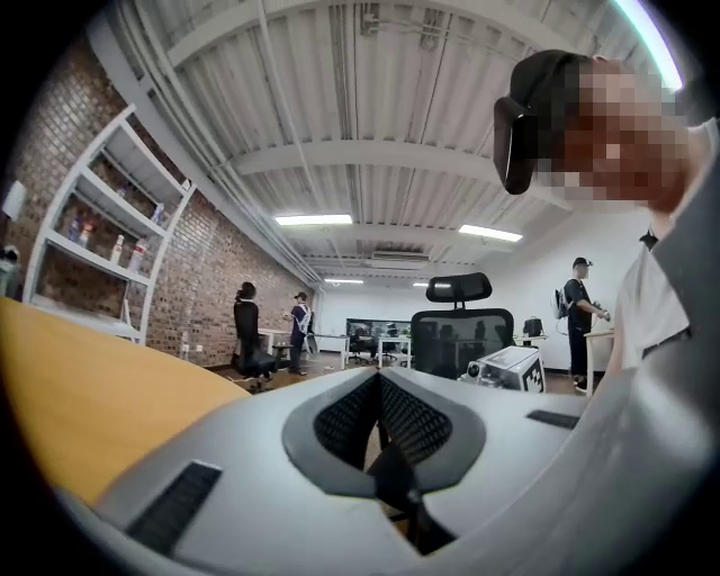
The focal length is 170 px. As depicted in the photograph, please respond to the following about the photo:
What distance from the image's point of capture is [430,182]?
2.221m

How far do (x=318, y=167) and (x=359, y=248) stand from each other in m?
2.386

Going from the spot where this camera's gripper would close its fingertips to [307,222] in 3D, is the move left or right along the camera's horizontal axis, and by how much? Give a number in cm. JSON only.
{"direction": "left", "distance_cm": 96.0}

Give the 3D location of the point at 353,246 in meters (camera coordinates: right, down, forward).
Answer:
(-0.498, -0.876, 4.199)

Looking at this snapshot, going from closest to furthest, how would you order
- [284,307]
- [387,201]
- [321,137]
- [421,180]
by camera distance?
[321,137]
[421,180]
[387,201]
[284,307]

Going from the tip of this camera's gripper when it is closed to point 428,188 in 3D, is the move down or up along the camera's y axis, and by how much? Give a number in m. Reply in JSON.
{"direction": "up", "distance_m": 1.472}

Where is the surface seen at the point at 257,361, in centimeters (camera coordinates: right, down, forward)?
(-105.0, 72.2, 127.5)

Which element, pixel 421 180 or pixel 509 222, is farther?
pixel 509 222

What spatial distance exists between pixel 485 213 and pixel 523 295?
1.900 metres

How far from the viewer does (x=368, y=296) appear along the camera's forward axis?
5.012 metres

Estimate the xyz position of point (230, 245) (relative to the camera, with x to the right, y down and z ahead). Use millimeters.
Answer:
(-2284, -573, 2209)

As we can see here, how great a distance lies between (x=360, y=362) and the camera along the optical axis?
171.51 inches

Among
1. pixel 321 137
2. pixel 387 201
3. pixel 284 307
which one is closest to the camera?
pixel 321 137

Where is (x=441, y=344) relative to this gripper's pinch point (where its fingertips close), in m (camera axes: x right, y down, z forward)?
(0.333, 0.266, 0.687)

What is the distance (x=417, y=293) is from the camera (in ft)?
16.599

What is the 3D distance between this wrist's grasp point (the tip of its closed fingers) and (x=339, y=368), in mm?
3977

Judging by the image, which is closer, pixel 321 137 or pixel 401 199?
pixel 321 137

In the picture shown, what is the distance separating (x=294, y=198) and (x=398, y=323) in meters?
4.020

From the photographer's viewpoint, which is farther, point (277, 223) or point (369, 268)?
point (369, 268)

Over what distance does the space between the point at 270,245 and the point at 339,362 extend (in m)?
3.264

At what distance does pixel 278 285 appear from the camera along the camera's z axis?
12.329 feet

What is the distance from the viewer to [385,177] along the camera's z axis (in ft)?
7.221

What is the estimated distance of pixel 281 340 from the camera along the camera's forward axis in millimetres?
3376

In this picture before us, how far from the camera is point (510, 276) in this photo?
3.320 meters

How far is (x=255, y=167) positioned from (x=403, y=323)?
4.728m

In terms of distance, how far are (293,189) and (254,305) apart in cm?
201.5

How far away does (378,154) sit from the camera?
1.617 m
